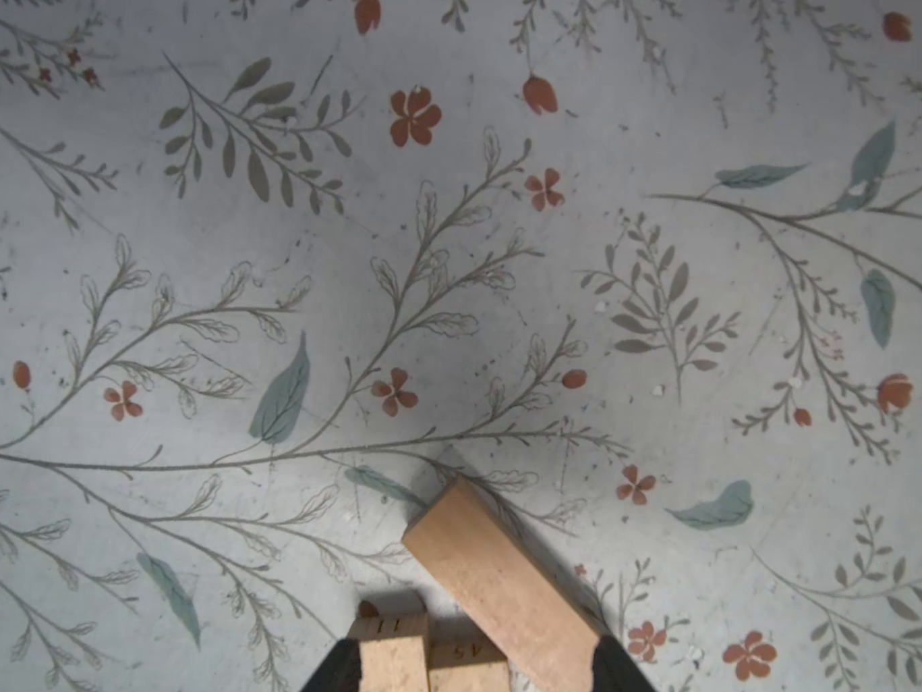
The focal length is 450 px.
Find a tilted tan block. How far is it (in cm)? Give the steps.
Pixel: (498, 595)
Endpoints: (481, 630), (545, 571)
Span in the image = √((545 − 481)² + (630 − 571)²) = 87 px
True span ≈ 2.6 cm
Depth = focal length × true span ÷ span in the image = 450 × 2.6 ÷ 87 = 13.4 cm
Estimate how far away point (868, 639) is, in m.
0.15
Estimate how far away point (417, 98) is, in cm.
13.8
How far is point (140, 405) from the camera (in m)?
0.14
